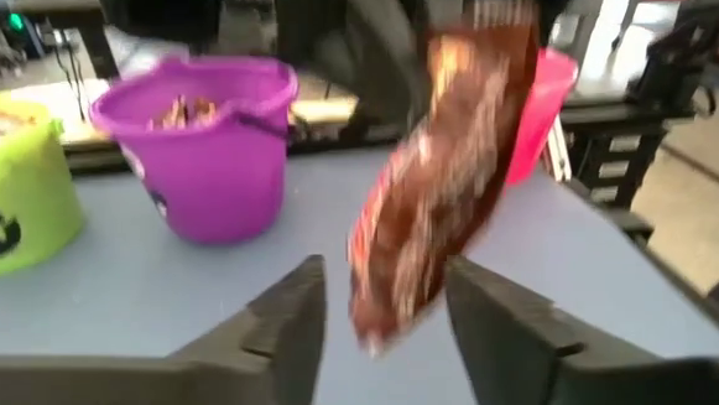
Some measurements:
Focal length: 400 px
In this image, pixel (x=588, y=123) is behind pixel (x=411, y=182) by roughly 45 cm.
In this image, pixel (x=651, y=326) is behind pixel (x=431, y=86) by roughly 18 cm.
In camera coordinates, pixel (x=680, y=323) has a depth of 29 cm.
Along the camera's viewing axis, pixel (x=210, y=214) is 34 cm out.
